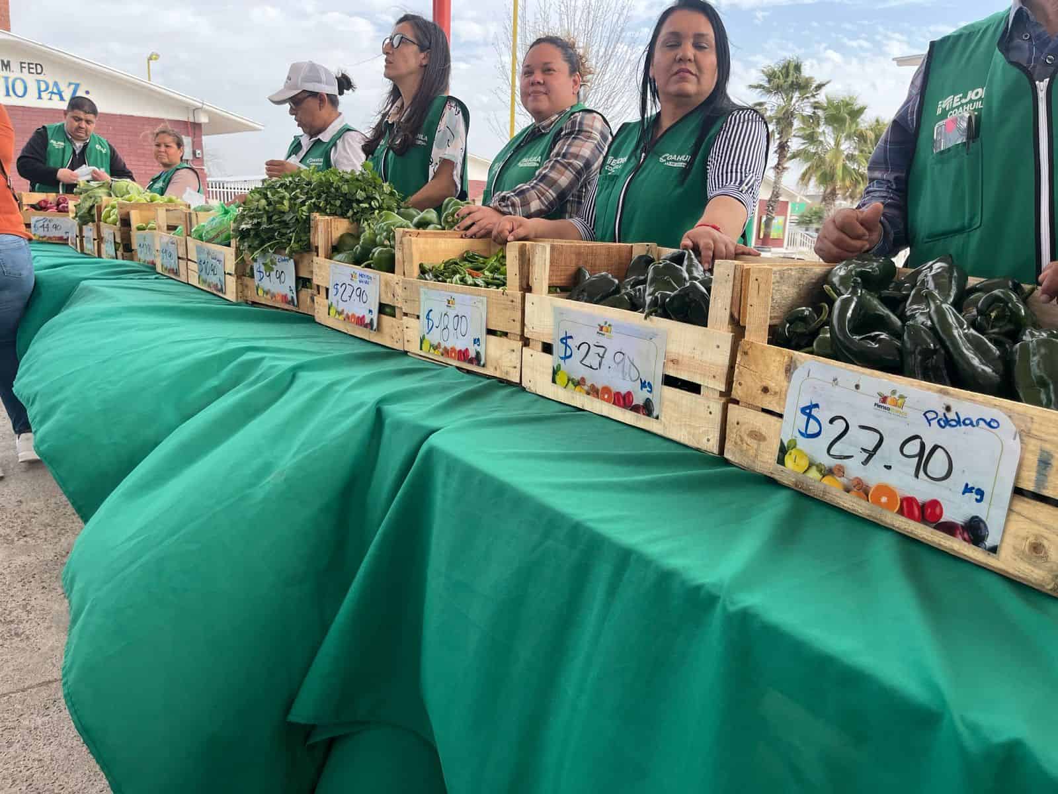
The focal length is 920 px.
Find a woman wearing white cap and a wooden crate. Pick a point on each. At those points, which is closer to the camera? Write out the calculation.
Woman wearing white cap: at (317, 122), depth ≈ 394.4 cm
Wooden crate: at (682, 347), depth ≈ 173.1 cm
Compare the depths: 173.1 < 394.4
Answer: wooden crate
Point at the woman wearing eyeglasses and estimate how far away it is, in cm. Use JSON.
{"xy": [419, 118], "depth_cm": 358.6}
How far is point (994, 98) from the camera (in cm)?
214.6
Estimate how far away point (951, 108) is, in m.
2.244
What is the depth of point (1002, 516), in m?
1.376
